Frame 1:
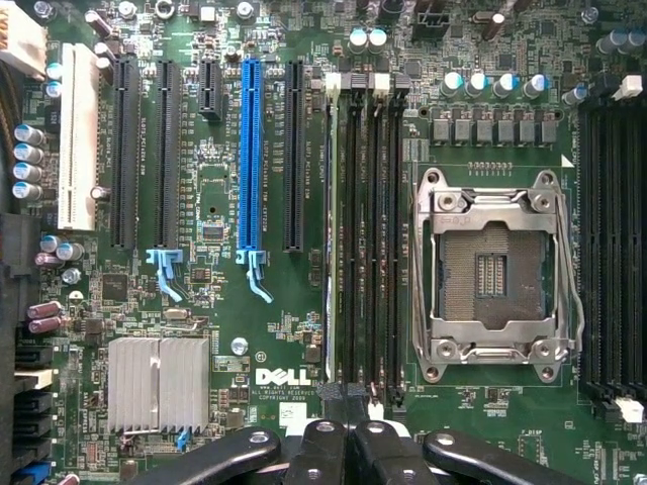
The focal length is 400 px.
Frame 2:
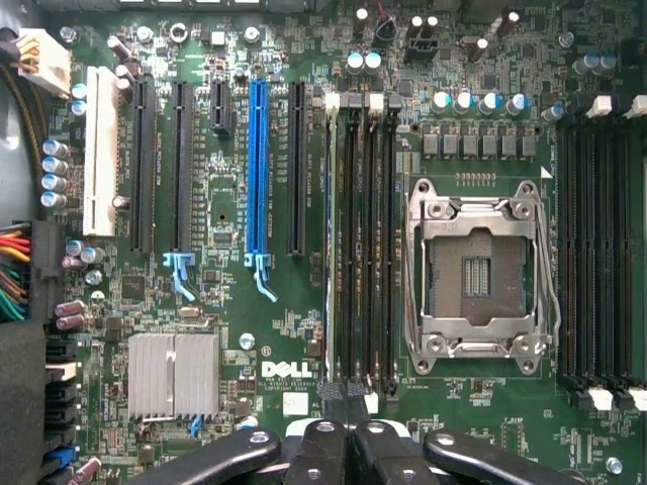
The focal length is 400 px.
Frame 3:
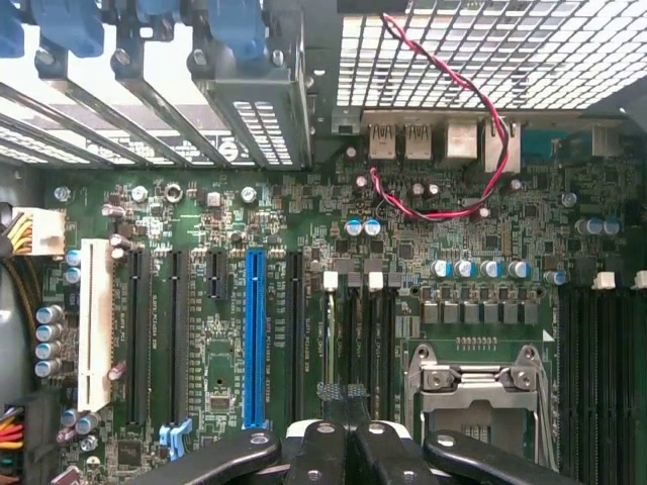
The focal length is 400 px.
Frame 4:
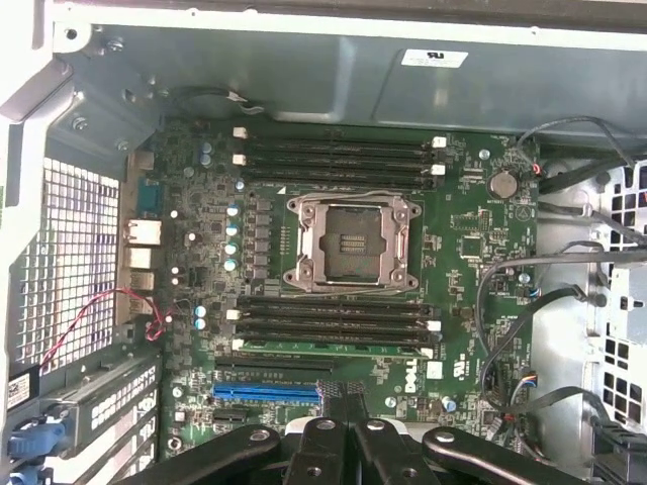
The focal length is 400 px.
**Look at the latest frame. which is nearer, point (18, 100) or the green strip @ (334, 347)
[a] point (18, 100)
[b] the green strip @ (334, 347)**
a

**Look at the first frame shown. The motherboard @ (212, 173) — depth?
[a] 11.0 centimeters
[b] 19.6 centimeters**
b

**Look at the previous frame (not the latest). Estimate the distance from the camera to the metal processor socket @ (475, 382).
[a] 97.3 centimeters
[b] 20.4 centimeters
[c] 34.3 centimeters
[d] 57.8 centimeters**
b

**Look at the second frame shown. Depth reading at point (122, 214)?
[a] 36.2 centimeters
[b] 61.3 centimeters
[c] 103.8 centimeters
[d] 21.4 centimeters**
d

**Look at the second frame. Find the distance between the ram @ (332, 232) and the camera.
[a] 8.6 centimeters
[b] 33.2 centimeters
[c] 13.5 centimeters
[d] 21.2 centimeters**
d

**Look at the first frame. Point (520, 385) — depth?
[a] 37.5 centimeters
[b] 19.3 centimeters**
b

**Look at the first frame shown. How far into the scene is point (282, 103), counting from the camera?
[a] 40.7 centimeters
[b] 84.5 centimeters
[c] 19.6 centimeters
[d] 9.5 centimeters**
c

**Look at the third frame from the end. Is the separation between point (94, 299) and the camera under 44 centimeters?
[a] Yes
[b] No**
a

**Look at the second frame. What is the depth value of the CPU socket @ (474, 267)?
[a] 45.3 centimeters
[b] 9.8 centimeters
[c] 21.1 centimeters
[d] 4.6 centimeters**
c

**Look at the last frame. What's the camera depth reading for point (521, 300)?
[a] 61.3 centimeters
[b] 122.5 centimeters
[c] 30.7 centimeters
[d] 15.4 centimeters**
c

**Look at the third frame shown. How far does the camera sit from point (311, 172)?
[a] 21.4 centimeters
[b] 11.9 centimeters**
a

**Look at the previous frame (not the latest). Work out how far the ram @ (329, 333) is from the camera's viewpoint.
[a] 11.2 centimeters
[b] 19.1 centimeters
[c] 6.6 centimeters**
b

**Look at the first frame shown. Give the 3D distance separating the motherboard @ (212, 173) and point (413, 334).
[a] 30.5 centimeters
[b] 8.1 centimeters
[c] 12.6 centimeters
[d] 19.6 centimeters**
c

